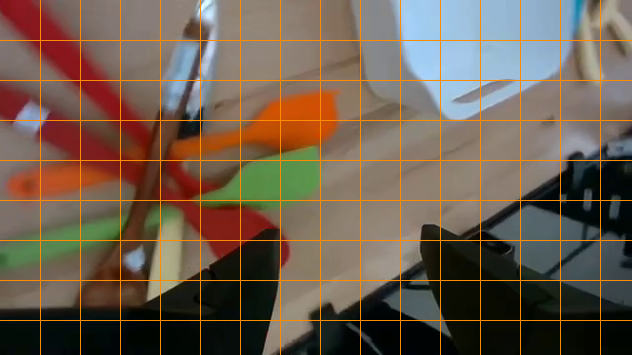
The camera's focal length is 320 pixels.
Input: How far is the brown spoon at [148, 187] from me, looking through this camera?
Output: 188 millimetres
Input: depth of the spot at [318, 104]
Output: 240 millimetres
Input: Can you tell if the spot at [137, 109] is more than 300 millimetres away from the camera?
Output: No
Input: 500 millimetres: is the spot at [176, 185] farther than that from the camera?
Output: No
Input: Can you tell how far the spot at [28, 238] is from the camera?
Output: 192 millimetres
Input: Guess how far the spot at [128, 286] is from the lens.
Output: 219 millimetres
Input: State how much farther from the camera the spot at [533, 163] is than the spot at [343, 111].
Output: 144 millimetres
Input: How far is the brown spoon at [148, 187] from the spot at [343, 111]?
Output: 154 millimetres
